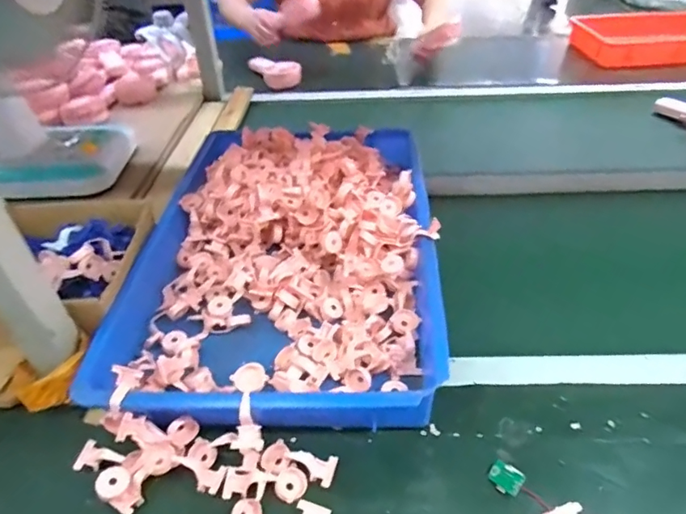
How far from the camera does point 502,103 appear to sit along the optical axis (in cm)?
122.1

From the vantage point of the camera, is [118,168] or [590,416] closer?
[590,416]

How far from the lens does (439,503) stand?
0.45 meters

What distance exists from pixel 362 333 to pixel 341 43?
44.87 inches

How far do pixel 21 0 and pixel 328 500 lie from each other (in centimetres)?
68.7

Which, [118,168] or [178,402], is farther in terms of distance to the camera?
[118,168]

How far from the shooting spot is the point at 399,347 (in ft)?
1.79

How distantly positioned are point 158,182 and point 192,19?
0.40 metres

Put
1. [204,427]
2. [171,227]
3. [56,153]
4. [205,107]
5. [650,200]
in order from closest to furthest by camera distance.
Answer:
1. [204,427]
2. [171,227]
3. [56,153]
4. [650,200]
5. [205,107]

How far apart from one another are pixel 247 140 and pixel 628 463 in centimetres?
61.9

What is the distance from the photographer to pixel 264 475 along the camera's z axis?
45.4 centimetres

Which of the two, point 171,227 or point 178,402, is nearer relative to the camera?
point 178,402

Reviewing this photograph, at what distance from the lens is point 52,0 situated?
63.6 centimetres

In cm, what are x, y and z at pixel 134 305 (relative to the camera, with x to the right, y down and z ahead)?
(-25.1, 5.8, 58.3)

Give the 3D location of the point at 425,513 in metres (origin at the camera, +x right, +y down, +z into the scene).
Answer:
(0.077, 0.237, 0.448)

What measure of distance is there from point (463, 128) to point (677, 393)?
2.911 feet

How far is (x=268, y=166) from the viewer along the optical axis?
0.70 metres

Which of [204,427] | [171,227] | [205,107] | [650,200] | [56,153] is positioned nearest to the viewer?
[204,427]

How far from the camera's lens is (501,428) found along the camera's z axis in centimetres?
49.5

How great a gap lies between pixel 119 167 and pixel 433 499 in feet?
2.37

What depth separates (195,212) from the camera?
69.7cm

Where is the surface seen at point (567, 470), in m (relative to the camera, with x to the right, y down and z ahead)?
(0.213, 0.203, 0.460)

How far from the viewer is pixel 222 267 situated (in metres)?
0.67
